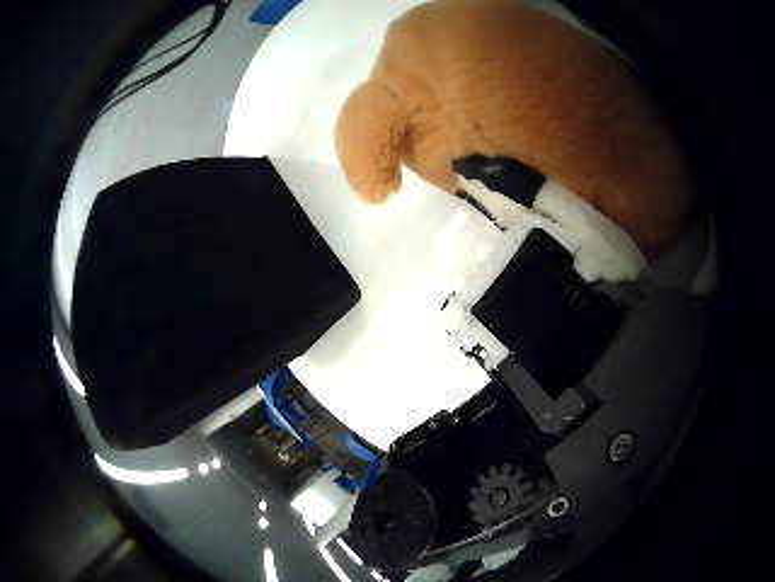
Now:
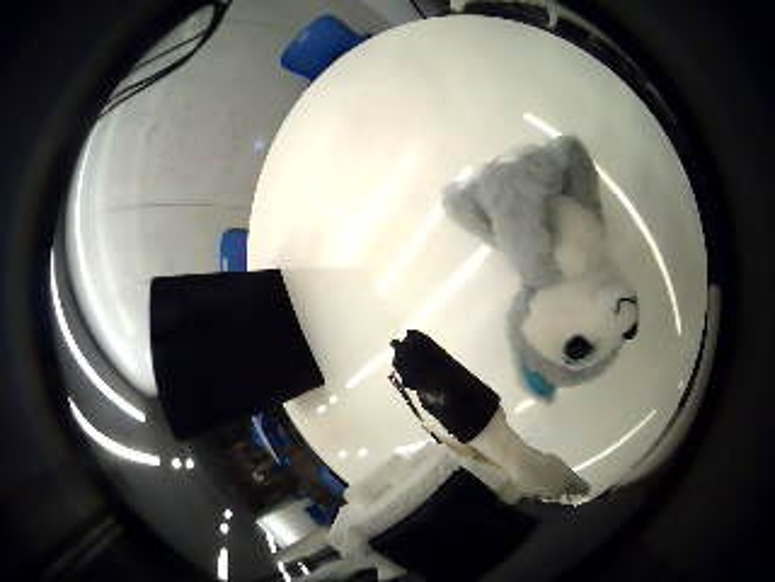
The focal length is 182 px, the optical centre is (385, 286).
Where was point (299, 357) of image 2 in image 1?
[308, 253]
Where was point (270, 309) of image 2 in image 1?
[253, 190]
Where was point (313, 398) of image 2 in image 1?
[338, 341]
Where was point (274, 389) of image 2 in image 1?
[264, 310]
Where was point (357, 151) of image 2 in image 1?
out of view
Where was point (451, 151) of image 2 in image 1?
out of view
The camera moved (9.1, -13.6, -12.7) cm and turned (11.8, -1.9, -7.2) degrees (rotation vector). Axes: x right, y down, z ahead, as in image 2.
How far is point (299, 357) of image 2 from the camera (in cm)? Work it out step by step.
Same point in image 1: (308, 253)
Lens distortion: too large to triangulate
Depth ~ 30.3 cm
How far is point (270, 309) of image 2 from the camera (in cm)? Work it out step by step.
Same point in image 1: (253, 190)
Lens distortion: too large to triangulate
Depth ~ 31.8 cm
